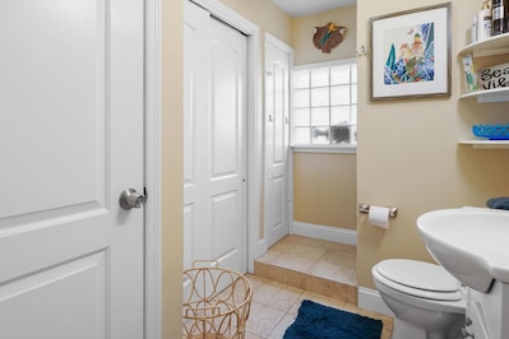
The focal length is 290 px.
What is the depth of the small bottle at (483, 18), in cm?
152.5
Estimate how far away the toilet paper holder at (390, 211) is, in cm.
184.7
